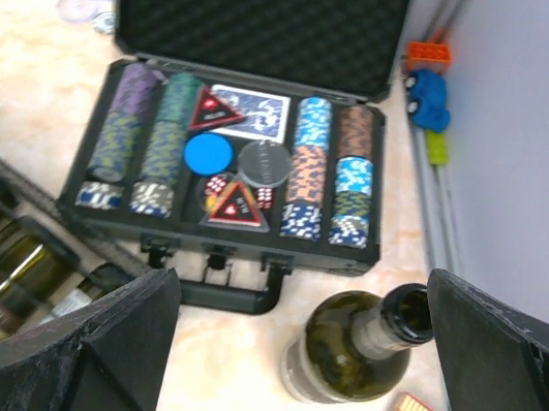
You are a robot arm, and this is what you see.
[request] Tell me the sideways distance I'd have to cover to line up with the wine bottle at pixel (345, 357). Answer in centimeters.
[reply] 2.5 cm to the right
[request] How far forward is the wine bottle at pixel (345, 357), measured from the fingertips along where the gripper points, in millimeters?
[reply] 29 mm
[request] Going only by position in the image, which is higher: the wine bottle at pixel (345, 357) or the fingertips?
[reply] the fingertips
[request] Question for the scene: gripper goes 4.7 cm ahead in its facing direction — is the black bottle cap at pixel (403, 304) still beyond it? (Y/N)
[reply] N
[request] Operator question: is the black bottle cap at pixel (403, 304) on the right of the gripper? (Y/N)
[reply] Y
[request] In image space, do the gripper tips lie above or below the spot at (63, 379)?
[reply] above
